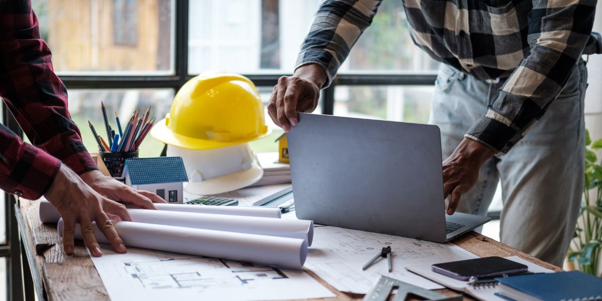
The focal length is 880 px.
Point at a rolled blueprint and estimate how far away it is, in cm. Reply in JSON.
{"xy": [208, 244], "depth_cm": 161.5}
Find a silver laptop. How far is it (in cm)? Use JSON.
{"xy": [372, 178], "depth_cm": 175.8}
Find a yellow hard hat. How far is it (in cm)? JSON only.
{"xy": [213, 113], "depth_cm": 221.8}
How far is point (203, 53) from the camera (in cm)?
306.3
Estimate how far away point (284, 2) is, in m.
3.155
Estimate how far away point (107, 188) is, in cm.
184.9
